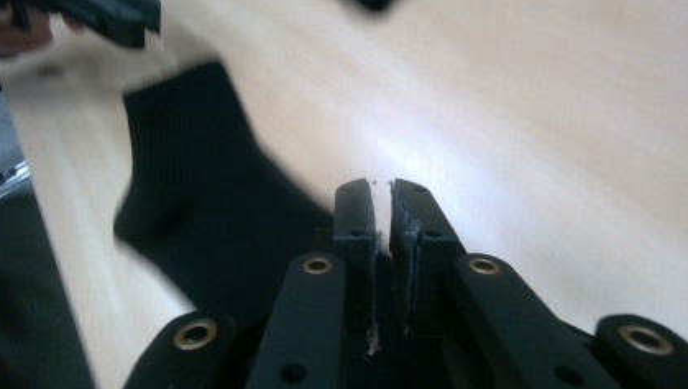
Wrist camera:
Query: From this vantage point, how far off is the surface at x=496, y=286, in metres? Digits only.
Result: 0.065
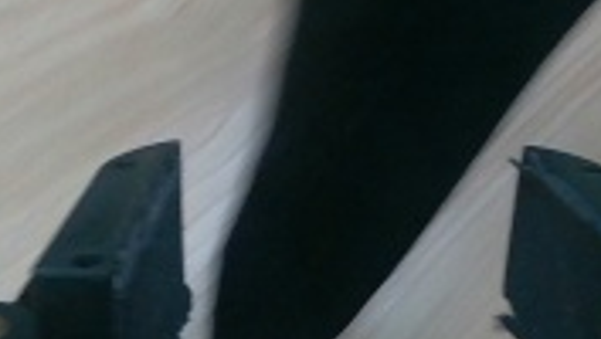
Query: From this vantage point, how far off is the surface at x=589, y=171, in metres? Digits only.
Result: 0.099
